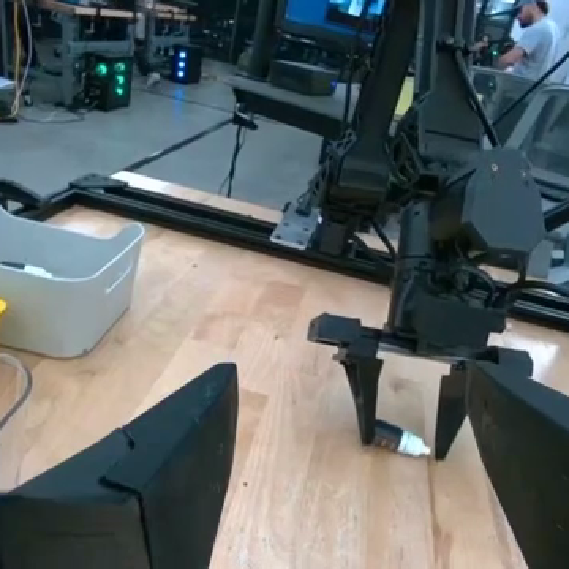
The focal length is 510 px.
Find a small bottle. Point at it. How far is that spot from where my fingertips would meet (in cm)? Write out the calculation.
Where the fingertips would meet: at (350, 379), depth: about 11.0 cm
Small bottle: at (395, 440), depth: about 41.4 cm
Forward = object depth - fingertip depth = 41.4 - 11.0 = 30.4 cm
Right of the fingertips: about 6.5 cm
Down from the fingertips: about 10.3 cm
Distance = sqrt(forward^2 + right^2 + down^2) = sqrt(30.4^2 + 6.5^2 + 10.3^2) = 32.7 cm
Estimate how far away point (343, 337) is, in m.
0.395
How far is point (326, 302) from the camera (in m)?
0.613
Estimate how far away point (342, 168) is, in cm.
62.8
